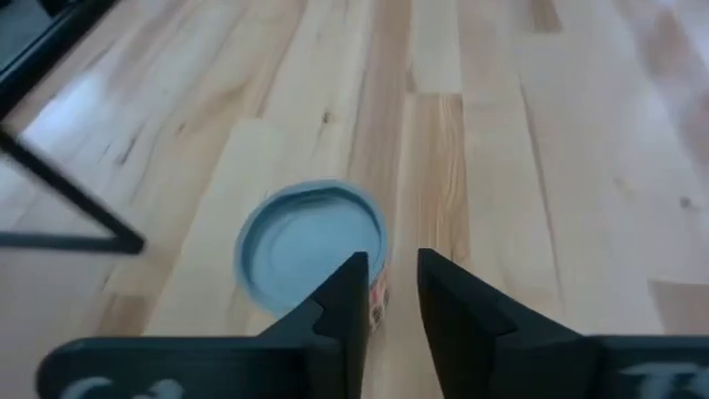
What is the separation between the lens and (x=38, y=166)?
0.524ft

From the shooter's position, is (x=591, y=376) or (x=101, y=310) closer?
(x=591, y=376)

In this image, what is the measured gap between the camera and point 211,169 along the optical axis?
25.7 centimetres

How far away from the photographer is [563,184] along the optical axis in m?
0.22

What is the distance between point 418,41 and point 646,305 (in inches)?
10.18

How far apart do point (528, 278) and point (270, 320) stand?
0.451 ft

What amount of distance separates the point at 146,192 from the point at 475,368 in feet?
0.84

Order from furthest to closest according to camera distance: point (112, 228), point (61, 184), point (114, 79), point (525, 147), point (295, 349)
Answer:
1. point (114, 79)
2. point (525, 147)
3. point (112, 228)
4. point (61, 184)
5. point (295, 349)

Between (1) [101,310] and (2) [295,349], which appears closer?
(2) [295,349]

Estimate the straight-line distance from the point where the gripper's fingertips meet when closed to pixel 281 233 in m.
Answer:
0.07

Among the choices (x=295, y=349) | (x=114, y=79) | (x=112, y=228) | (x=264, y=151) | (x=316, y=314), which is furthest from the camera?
(x=114, y=79)

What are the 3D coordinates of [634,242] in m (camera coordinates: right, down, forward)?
(0.149, 0.021, 0.192)

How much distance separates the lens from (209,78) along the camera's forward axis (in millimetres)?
321

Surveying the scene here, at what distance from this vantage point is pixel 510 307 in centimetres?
6.9

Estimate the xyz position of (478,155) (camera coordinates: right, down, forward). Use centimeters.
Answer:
(8.0, -3.2, 23.8)

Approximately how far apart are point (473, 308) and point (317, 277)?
8.5 centimetres

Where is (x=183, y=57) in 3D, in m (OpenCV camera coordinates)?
(-0.170, -0.143, 0.347)

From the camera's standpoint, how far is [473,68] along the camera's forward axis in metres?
0.29

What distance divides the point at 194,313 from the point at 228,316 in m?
0.02

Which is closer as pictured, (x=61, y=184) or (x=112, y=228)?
(x=61, y=184)

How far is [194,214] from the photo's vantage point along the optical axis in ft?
0.77

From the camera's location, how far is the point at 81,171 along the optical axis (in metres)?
0.27

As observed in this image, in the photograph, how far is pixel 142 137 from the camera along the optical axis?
11.24 inches

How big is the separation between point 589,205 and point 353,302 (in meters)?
0.19

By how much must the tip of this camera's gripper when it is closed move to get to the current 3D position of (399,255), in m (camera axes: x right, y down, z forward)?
(0.013, 0.010, 0.093)

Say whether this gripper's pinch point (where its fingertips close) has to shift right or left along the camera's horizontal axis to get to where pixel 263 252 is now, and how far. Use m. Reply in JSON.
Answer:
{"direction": "left", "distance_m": 0.050}

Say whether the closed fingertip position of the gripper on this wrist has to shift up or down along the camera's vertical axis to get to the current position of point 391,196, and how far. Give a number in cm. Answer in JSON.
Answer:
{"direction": "up", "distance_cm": 2.3}
